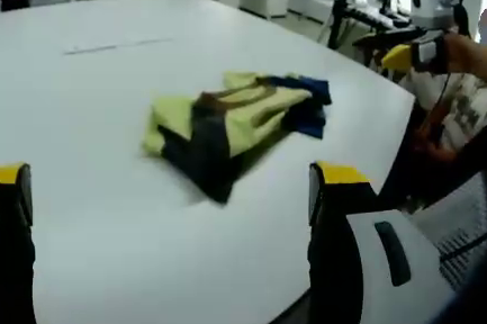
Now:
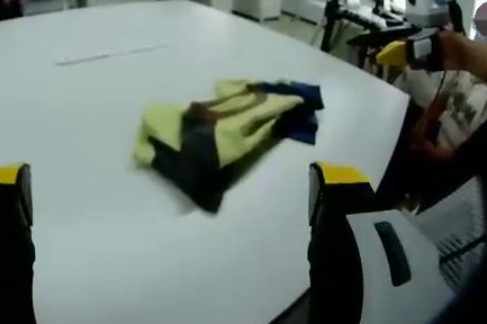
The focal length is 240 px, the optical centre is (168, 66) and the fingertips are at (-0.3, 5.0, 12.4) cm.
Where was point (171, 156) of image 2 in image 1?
[181, 146]
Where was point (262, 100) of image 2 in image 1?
[271, 93]
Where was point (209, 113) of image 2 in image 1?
[219, 103]
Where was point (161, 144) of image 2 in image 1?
[171, 133]
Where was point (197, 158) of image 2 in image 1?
[207, 147]
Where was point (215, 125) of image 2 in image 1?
[225, 115]
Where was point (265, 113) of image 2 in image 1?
[275, 105]
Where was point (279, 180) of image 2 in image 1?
[287, 172]
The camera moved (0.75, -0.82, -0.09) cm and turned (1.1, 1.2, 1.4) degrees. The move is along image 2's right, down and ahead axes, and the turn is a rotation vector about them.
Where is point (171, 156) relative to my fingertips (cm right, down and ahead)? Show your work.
Match in image 1: (181, 146)
Lens distortion: small
Without the rotation = (181, 146) rotated by (-1.1, -1.2, -1.4) degrees = (178, 151)
Disparity in x = 178 - 171 = 7 px, too small to triangulate
Estimated depth ≈ 26.1 cm
Right of the camera ≈ 0.3 cm
Down from the camera ≈ 10.4 cm
Offset = (right, down, depth) - fingertips = (0.3, 10.4, 26.1) - (-0.3, 5.0, 12.4) = (0.6, 5.4, 13.7) cm
Between the fingers? no
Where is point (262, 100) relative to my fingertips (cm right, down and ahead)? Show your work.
Match in image 1: (271, 93)
Lens distortion: small
Without the rotation = (271, 93) rotated by (-1.1, -1.2, -1.4) degrees = (266, 95)
Disparity in y = 95 - 100 = -5 px, too small to triangulate
Estimated depth ≈ 33.5 cm
Right of the camera ≈ 14.0 cm
Down from the camera ≈ 5.1 cm
Offset = (right, down, depth) - fingertips = (14.0, 5.1, 33.5) - (-0.3, 5.0, 12.4) = (14.3, 0.1, 21.1) cm
Between the fingers? no
